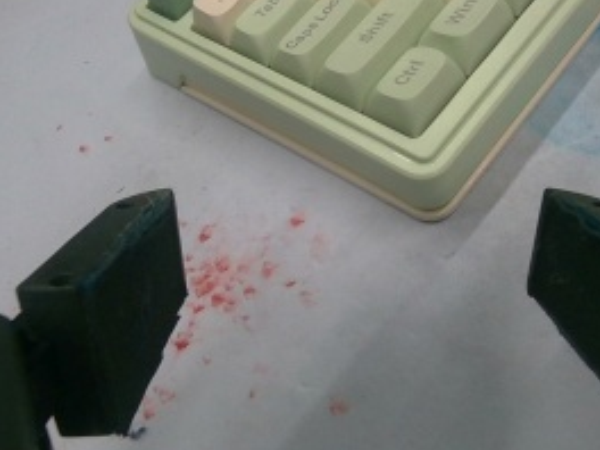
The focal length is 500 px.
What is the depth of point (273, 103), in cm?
14.7
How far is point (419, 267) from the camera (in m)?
0.134
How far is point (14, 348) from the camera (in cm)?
6.7
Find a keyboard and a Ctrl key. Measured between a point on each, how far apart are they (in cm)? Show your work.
Keyboard: pixel (389, 73), depth ≈ 12.9 cm
Ctrl key: pixel (410, 96), depth ≈ 12.3 cm
Difference in the image plane ≈ 0.9 cm
Depth difference = 12.9 - 12.3 = 0.6 cm
Straight-line distance = √(difference in the image plane² + depth difference²) = √(0.9² + 0.6²) = 1.1 cm
